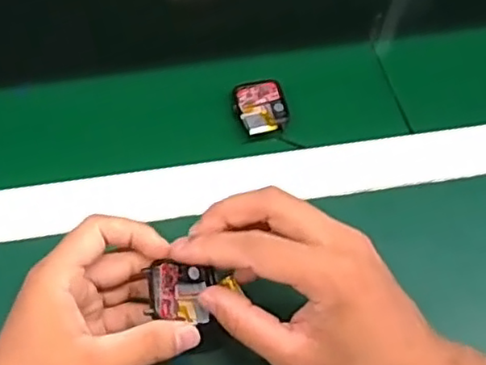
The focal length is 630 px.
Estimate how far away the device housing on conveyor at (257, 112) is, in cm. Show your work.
Opposite edges: (253, 82), (265, 135)
Physical size: about 4.1 cm
Size in pixels = sqrt((265 - 253)^2 + (135 - 82)^2) = 54 px
Distance from the camera = focal length * physical size / size in pixels = 630 * 4.1 / 54 = 47.8 cm
